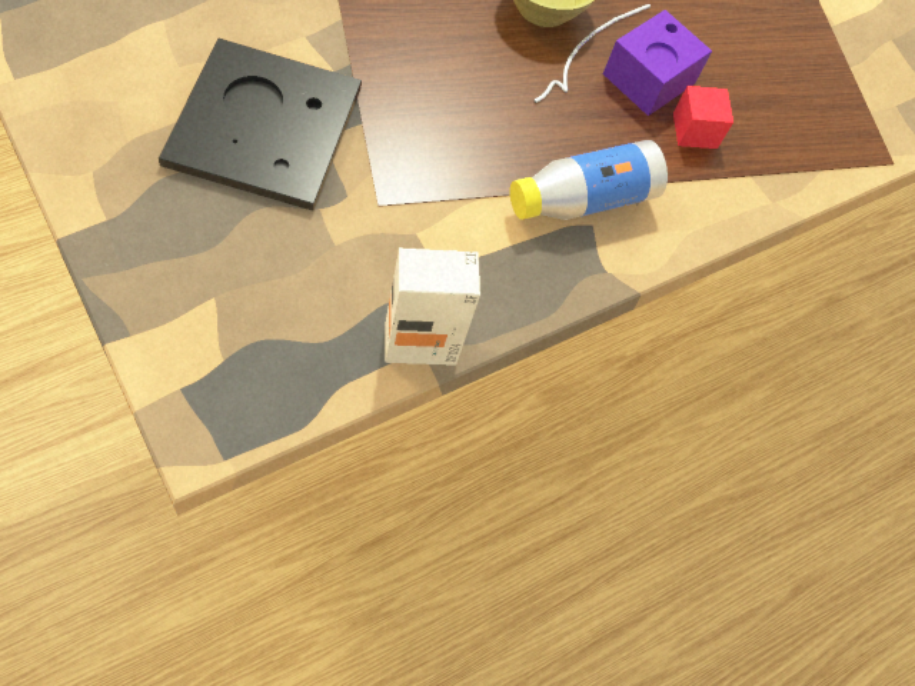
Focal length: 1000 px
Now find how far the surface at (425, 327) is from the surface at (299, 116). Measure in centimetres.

23 cm

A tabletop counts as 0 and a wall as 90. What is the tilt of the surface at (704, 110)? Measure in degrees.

0°

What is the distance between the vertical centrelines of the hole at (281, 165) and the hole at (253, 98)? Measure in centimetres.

7 cm

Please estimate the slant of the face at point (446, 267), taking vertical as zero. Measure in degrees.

90°

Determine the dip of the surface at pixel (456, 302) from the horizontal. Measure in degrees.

90°

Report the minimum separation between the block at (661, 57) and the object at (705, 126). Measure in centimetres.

1 cm

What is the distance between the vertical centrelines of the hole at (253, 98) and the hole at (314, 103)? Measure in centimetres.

5 cm

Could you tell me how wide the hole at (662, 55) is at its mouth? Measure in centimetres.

3 cm

